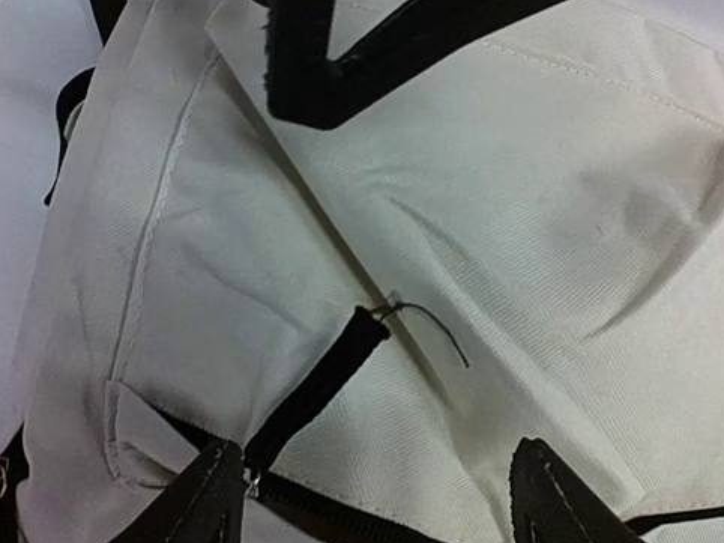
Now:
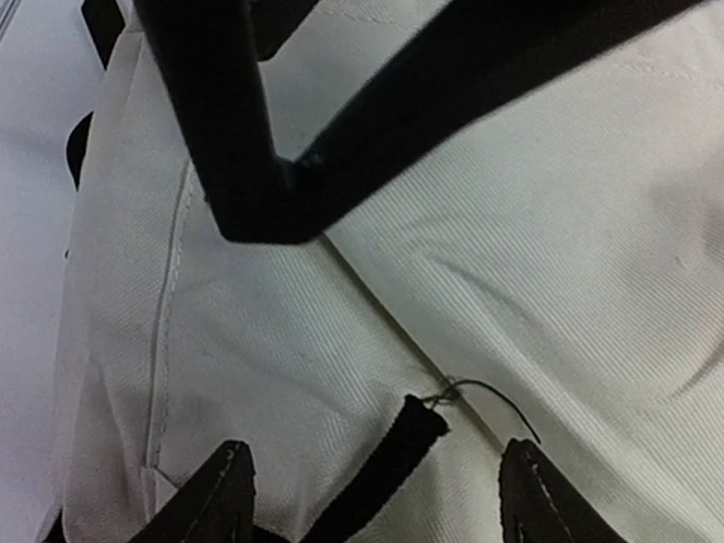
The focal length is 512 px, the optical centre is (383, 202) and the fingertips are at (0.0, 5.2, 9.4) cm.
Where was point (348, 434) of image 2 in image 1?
[300, 345]
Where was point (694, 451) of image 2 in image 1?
[607, 394]
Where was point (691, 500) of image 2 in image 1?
[604, 441]
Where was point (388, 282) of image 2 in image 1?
[348, 215]
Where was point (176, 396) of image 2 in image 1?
[148, 314]
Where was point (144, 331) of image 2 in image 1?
[127, 253]
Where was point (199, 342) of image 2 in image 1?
[176, 262]
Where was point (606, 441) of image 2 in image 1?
[526, 370]
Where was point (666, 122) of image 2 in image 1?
[601, 120]
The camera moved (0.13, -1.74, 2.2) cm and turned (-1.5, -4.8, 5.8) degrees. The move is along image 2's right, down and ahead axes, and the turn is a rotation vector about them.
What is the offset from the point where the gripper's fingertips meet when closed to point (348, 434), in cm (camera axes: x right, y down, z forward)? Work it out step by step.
In image 1: (300, 345)
Lens distortion: too large to triangulate
Depth by eye ≈ 10.7 cm
Right of the camera ≈ -0.8 cm
Down from the camera ≈ 5.2 cm
Offset = (right, down, depth) - fingertips = (-0.8, 5.2, 10.7) - (0.0, 5.2, 9.4) = (-0.8, 0.0, 1.3) cm
Between the fingers? maybe
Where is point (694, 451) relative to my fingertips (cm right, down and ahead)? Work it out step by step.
In image 1: (607, 394)
Lens distortion: too large to triangulate
Depth by eye ≈ 9.6 cm
Right of the camera ≈ 7.4 cm
Down from the camera ≈ 5.9 cm
Offset = (right, down, depth) - fingertips = (7.4, 5.9, 9.6) - (0.0, 5.2, 9.4) = (7.4, 0.7, 0.2) cm
Between the fingers? no
